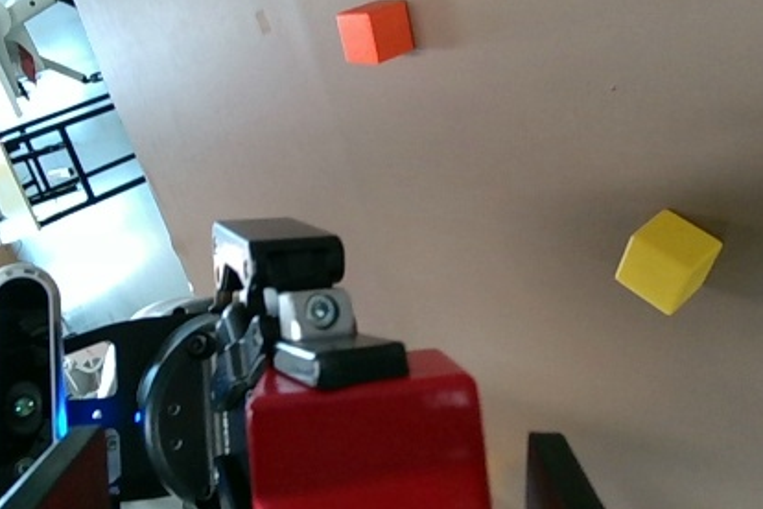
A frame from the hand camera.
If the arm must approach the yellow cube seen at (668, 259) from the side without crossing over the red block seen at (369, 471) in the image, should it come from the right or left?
right
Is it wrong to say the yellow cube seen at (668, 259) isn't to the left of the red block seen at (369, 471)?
no
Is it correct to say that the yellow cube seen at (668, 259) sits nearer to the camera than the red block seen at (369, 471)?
no
